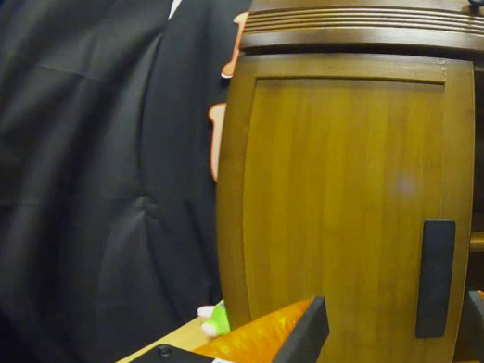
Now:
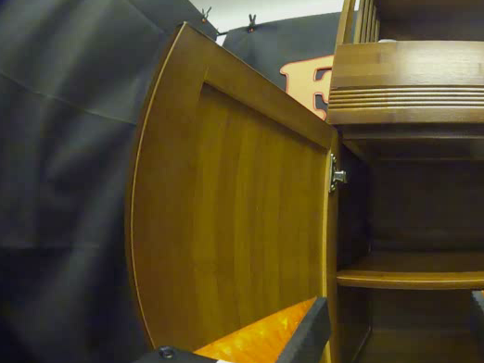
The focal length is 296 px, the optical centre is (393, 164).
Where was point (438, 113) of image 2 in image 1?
[368, 34]
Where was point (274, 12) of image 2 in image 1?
out of view
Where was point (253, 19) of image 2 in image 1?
out of view
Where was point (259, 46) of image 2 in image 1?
out of view
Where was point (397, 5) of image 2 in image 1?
out of view
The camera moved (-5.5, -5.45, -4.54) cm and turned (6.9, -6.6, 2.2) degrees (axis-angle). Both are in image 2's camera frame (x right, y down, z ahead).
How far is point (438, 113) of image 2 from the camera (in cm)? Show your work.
Match in image 1: (368, 34)
Lens distortion: too large to triangulate
Depth ≈ 37.4 cm
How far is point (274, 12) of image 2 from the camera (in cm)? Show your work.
Match in image 1: out of view, so can't triangulate
Depth ≈ 116.4 cm
